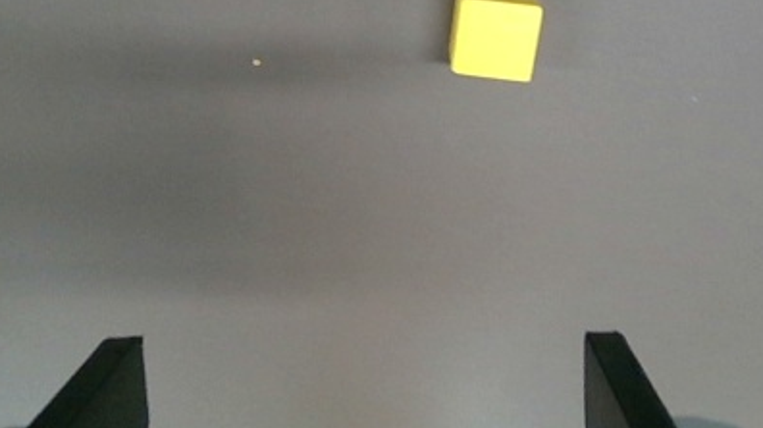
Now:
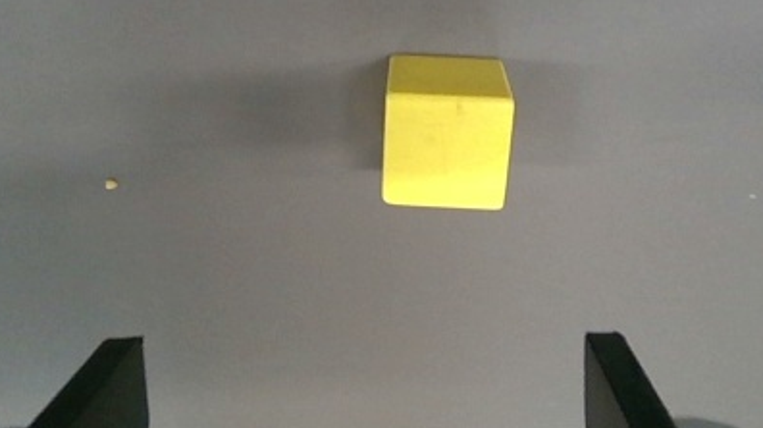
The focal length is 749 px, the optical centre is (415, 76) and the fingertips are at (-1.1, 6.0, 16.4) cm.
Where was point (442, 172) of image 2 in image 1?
[490, 52]
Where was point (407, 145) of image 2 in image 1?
[468, 31]
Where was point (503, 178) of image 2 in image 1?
[532, 60]
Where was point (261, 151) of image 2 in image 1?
[363, 43]
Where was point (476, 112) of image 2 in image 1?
[517, 13]
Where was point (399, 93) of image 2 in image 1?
out of view
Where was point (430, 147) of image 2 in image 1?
[483, 34]
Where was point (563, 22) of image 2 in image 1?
out of view
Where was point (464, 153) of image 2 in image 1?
[506, 40]
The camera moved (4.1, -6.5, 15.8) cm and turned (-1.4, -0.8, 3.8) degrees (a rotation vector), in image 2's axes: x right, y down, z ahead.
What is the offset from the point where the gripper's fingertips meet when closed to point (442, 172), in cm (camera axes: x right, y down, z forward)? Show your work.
Same point in image 1: (490, 52)
Lens distortion: small
Without the rotation = (490, 52) rotated by (1.4, 0.8, -3.8) degrees = (498, 28)
Parallax in y = 28 - 172 = -144 px
Pixels from centre = 28 - 76 = -48 px
Depth = (focal length * move down - pixels from centre * move ahead) / parallax = (749 * (-6.5) - (-48) * 15.8) / (-144) = (-4868.5 - (-758.4)) / (-144) = -4110.1 / (-144) = 28.5 cm
Right of the camera = (x - centre x) * depth / focal length = (442 - 415) * 28.5 / 749 = 1.0 cm
Down from the camera = (y - centre y) * depth / focal length = (172 - 76) * 28.5 / 749 = 3.7 cm
Offset = (right, down, depth) - fingertips = (1.0, 3.7, 28.5) - (-1.1, 6.0, 16.4) = (2.1, -2.3, 12.1) cm
Between the fingers? no
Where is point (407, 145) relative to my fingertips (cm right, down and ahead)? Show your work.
Same point in image 1: (468, 31)
Lens distortion: small
Without the rotation = (468, 31) rotated by (1.4, 0.8, -3.8) degrees = (475, 9)
Parallax in y = 9 - 145 = -136 px
Pixels from centre = 9 - 76 = -67 px
Depth = (focal length * move down - pixels from centre * move ahead) / parallax = (749 * (-6.5) - (-67) * 15.8) / (-136) = (-4868.5 - (-1058.6)) / (-136) = -3809.9 / (-136) = 28.0 cm
Right of the camera = (x - centre x) * depth / focal length = (407 - 415) * 28.0 / 749 = -0.3 cm
Down from the camera = (y - centre y) * depth / focal length = (145 - 76) * 28.0 / 749 = 2.6 cm
Offset = (right, down, depth) - fingertips = (-0.3, 2.6, 28.0) - (-1.1, 6.0, 16.4) = (0.8, -3.4, 11.6) cm
Between the fingers? no
